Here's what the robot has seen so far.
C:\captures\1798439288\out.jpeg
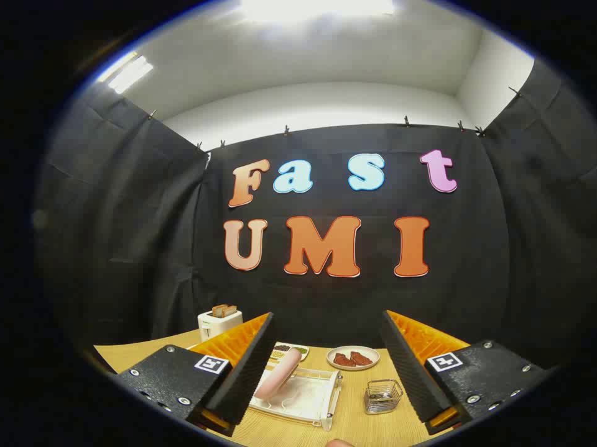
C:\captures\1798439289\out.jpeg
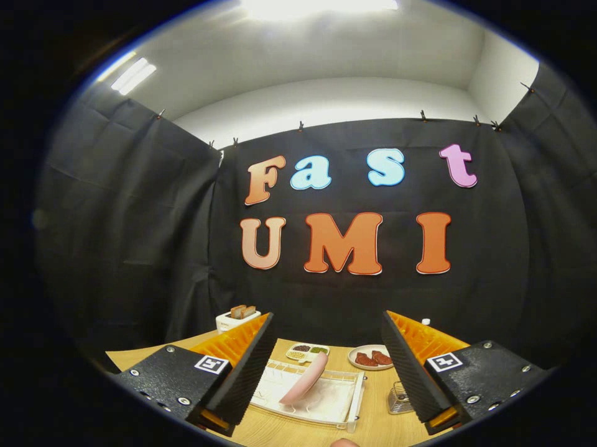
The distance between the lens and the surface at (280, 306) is 86.8 centimeters.
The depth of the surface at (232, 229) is 109.6 centimeters.
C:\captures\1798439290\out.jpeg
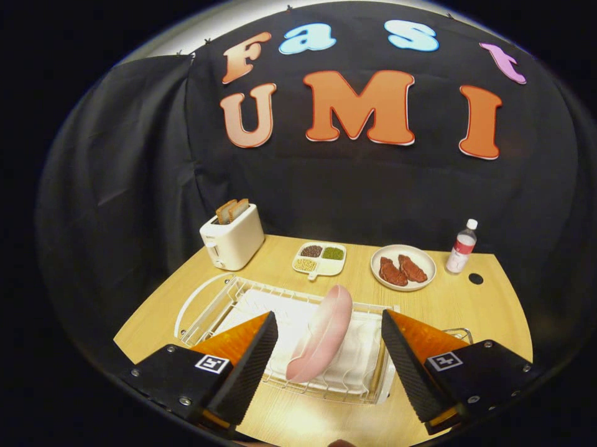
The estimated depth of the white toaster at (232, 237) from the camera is 51.7 centimeters.
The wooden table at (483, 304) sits 30.8 centimeters from the camera.
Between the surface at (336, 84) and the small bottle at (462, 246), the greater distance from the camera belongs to the surface at (336, 84).
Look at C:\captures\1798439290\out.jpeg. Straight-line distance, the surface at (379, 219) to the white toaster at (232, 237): 46.6 centimeters.
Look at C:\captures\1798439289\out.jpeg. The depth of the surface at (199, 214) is 111.4 centimeters.
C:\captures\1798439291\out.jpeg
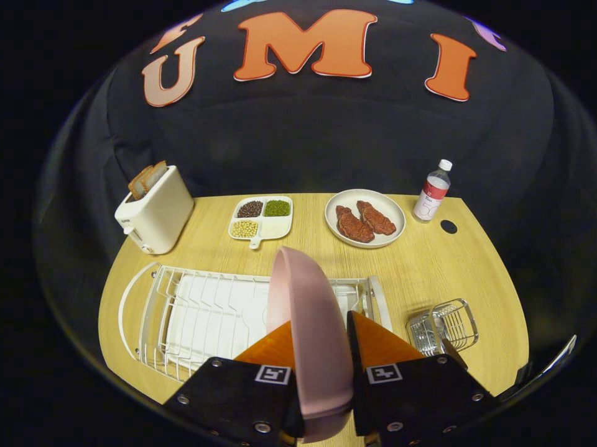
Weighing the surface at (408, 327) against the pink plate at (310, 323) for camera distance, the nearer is the pink plate at (310, 323).
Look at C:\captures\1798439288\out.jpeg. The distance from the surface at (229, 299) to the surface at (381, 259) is 77.5 centimeters.
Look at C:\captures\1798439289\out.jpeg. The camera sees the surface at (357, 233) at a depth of 81.9 centimeters.
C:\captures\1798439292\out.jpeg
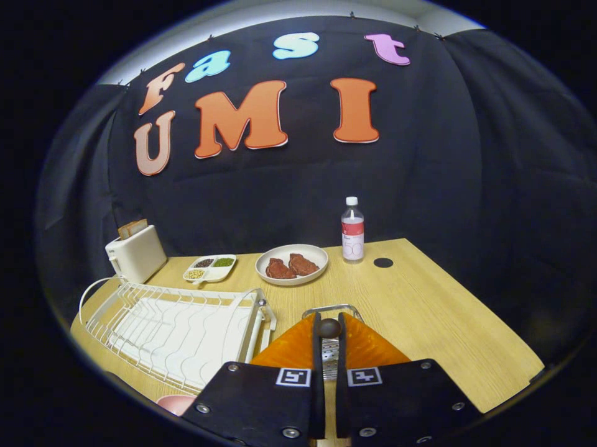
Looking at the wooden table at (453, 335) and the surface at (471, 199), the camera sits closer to the wooden table at (453, 335).
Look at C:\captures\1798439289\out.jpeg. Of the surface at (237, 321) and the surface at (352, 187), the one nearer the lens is the surface at (237, 321).
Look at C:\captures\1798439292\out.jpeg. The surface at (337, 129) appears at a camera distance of 56.5 centimeters.
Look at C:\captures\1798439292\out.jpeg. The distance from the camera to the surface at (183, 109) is 56.7 centimeters.
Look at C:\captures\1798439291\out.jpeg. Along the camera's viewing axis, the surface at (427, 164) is 49.1 centimeters out.
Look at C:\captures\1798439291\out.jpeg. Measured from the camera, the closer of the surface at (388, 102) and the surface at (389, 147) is the surface at (388, 102).
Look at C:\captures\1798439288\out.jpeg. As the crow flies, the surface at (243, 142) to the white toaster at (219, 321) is 119.6 centimeters.
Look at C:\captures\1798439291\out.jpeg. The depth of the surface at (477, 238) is 38.3 centimeters.
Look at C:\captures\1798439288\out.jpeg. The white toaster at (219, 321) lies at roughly 59.3 centimeters from the camera.
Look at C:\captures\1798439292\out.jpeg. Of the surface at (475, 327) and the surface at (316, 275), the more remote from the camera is the surface at (316, 275).
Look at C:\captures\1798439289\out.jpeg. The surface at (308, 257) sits 87.8 centimeters from the camera.
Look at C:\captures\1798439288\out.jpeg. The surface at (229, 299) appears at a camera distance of 94.5 centimeters.
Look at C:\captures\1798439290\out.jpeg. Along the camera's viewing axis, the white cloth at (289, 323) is 38.0 centimeters out.
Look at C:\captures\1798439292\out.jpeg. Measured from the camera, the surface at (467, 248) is 64.4 centimeters away.
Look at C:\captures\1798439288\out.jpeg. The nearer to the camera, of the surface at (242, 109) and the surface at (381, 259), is the surface at (381, 259).
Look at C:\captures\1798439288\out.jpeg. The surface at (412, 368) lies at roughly 5.9 centimeters from the camera.
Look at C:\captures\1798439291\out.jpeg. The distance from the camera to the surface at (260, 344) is 9.1 centimeters.
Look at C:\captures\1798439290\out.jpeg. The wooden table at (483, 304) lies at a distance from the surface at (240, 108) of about 106.3 centimeters.
